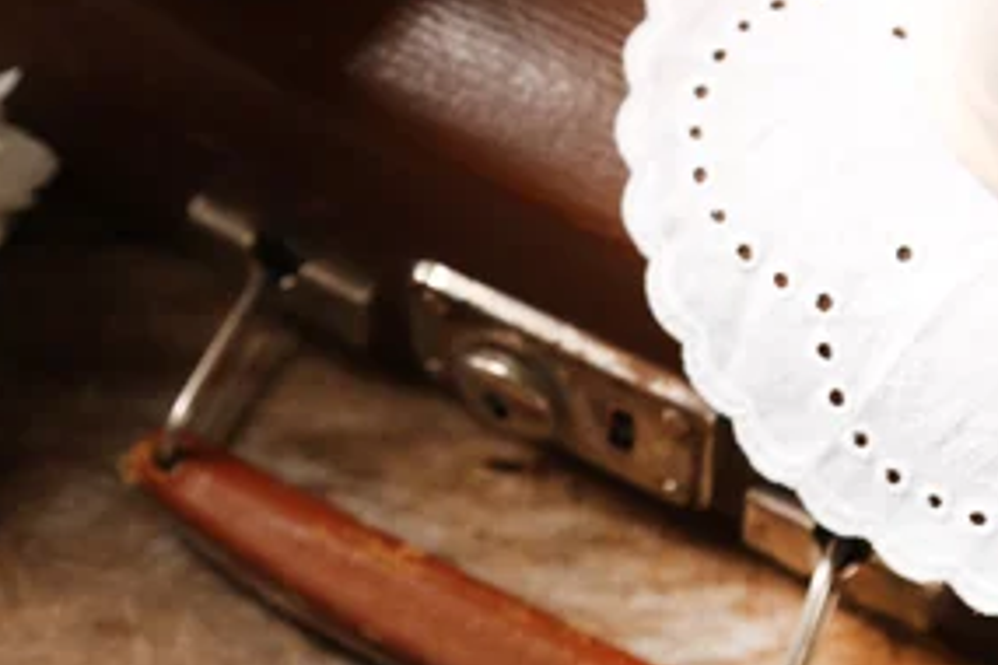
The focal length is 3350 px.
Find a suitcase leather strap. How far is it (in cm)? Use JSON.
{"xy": [435, 589], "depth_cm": 62.9}
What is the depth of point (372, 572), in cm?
62.8
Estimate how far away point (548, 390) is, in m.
0.639
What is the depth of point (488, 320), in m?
0.629
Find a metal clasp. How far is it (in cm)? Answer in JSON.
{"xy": [565, 386], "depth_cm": 63.4}
